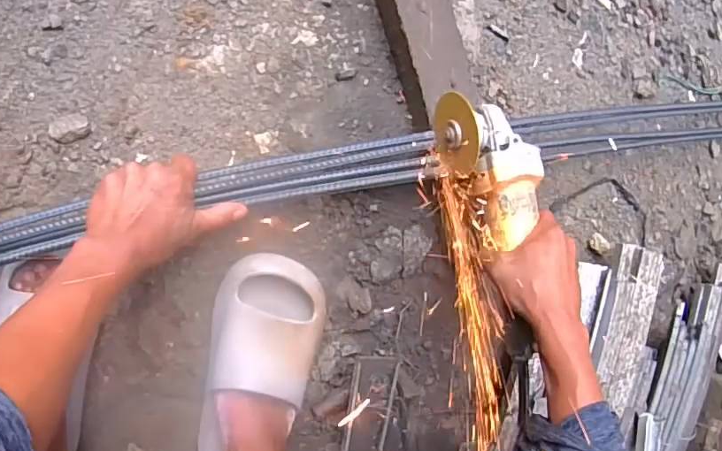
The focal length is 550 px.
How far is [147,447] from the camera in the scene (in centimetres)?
56.7

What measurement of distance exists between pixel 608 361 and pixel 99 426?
678 millimetres

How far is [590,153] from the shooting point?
749 millimetres

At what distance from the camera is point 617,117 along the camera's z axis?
0.760 meters

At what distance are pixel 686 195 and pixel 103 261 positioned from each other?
0.902 meters

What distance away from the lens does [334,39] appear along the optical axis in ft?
1.913

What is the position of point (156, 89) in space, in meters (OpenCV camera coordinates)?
(-0.210, -0.149, 0.535)

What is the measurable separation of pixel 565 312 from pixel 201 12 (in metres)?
0.474

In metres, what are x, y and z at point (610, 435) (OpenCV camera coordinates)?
(0.221, 0.168, 0.406)

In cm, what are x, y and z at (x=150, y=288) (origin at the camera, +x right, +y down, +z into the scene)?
(-22.4, 6.5, 54.8)

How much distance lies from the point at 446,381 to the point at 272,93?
16.84 inches

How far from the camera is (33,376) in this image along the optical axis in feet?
0.919

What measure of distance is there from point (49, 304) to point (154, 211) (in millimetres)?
140

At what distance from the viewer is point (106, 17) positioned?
0.511m

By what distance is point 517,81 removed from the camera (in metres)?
0.692

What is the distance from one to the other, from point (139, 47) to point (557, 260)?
18.77 inches

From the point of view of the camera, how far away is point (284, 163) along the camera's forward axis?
1.817 feet

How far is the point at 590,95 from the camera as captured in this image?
736 millimetres
